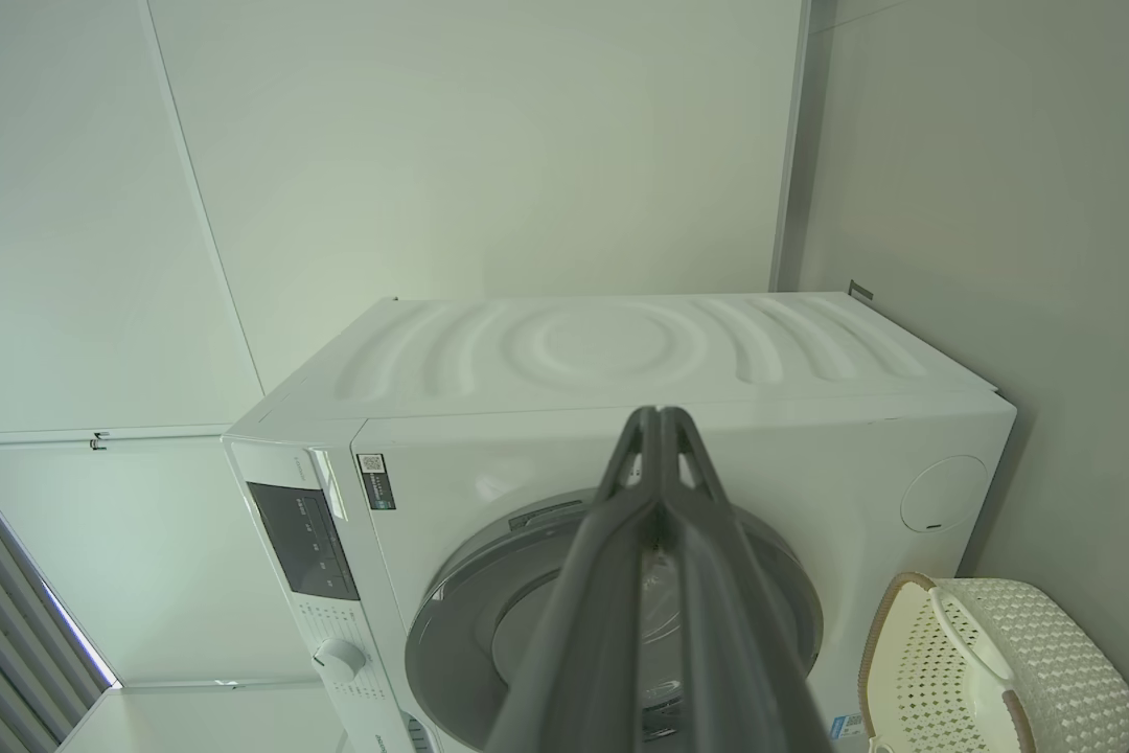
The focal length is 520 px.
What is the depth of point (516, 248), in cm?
101.7
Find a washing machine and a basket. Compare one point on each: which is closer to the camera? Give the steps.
Washing machine: pixel (420, 451), depth ≈ 47.6 cm
Basket: pixel (960, 697), depth ≈ 61.2 cm
Depths: 47.6 < 61.2
Closer: washing machine
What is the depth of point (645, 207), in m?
1.025
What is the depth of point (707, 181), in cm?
102.3
